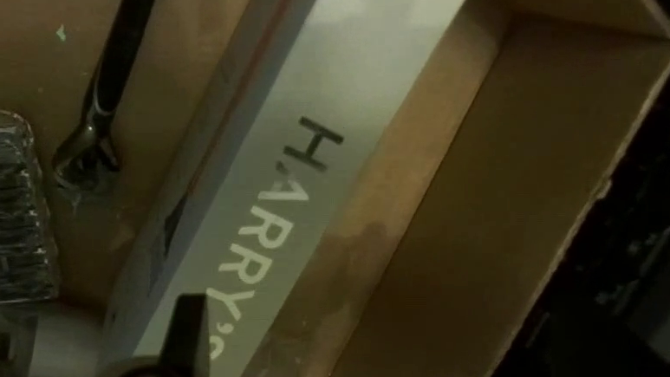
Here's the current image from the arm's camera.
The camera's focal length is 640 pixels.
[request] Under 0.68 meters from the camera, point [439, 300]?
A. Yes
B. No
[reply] A.
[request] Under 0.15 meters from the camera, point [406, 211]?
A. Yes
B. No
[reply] B.
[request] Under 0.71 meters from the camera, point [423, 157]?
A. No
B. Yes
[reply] B.
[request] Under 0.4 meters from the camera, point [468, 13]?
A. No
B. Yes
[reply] B.
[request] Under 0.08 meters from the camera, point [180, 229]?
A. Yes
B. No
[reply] B.
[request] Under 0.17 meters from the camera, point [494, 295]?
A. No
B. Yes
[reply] A.
